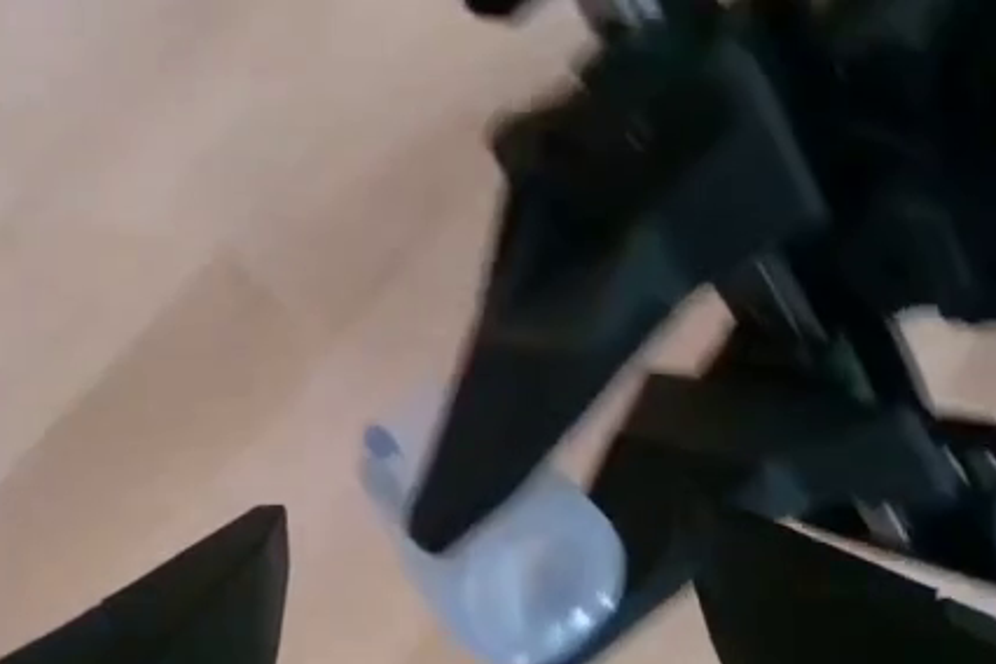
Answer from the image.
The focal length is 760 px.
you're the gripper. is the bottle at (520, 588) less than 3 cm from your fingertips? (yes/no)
yes

